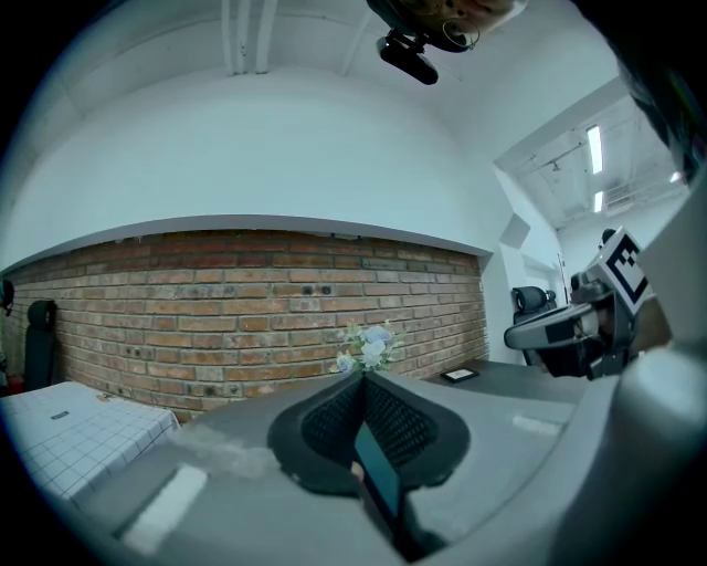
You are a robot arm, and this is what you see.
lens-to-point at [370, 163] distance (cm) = 63.8
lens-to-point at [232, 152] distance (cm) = 43.8
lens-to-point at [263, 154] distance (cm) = 47.9
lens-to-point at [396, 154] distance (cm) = 71.3
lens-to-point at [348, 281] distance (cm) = 66.2
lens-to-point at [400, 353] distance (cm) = 68.4
